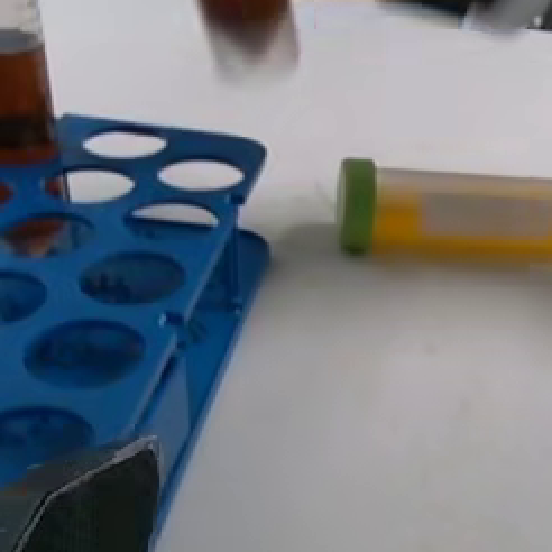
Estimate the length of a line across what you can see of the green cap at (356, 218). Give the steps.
Actual size: about 3.5 cm
Endpoints: (356, 160), (356, 252)
Apparent size = 252 - 160 = 92 px
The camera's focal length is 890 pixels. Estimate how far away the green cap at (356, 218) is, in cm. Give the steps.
Depth = focal length * actual size / apparent size = 890 * 3.5 / 92 = 33.9 cm
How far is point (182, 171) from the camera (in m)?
0.353
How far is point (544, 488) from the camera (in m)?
0.253
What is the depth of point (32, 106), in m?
0.283
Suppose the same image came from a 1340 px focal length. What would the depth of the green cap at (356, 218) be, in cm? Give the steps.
Depth = focal length * actual size / apparent size = 1340 * 3.5 / 92 = 51.0 cm
